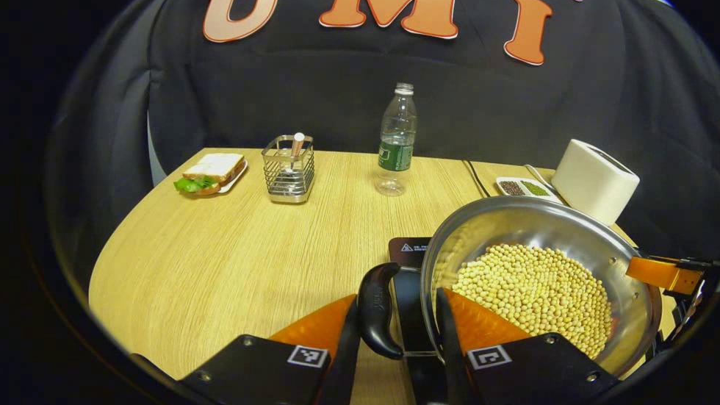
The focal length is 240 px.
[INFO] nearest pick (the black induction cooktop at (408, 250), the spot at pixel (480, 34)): the black induction cooktop at (408, 250)
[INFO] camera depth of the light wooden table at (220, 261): 29.5 cm
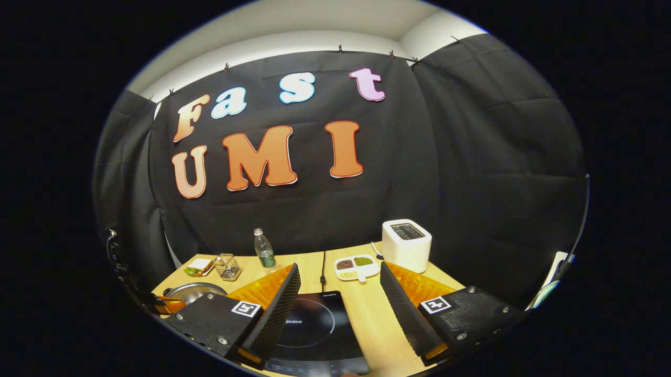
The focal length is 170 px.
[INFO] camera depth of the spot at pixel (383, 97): 79.4 cm
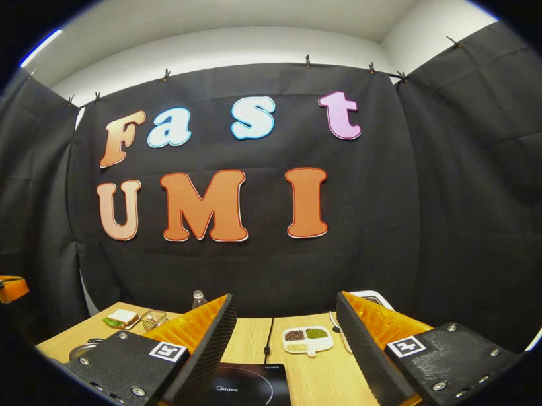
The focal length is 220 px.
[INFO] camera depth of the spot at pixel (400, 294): 80.0 cm
